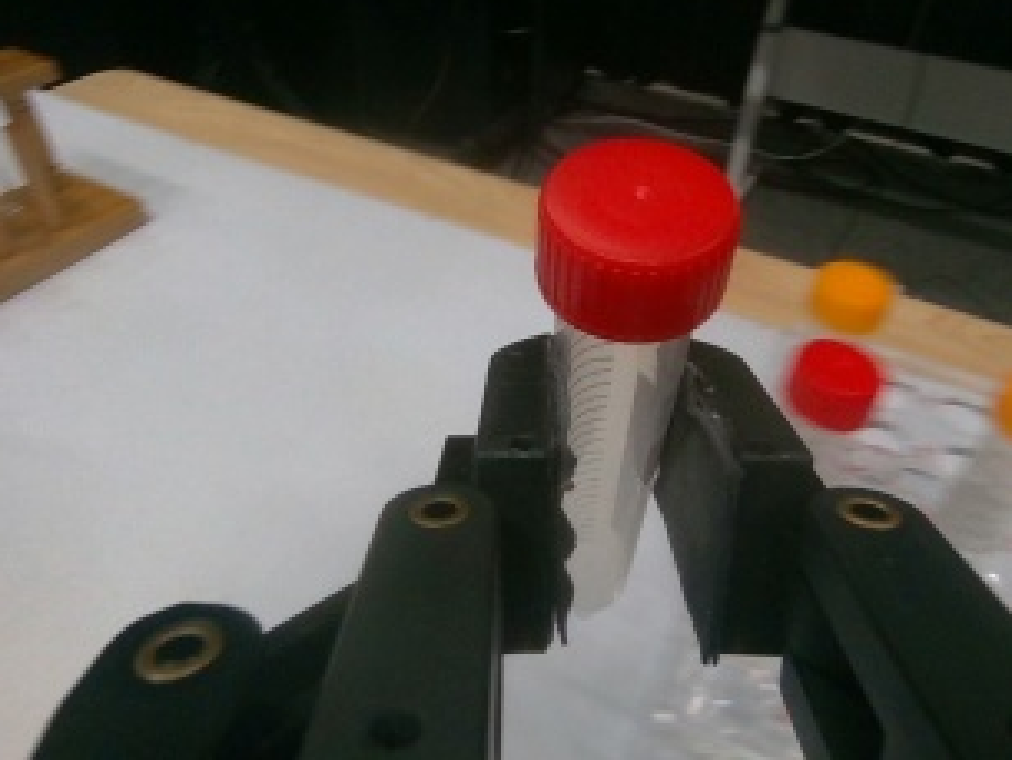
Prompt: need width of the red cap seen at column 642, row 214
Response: 1.6 cm.

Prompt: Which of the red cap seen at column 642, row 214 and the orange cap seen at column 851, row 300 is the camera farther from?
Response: The orange cap.

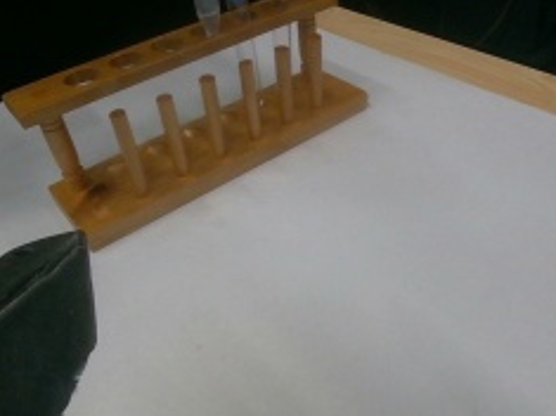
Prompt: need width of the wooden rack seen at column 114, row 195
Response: 10.4 cm.

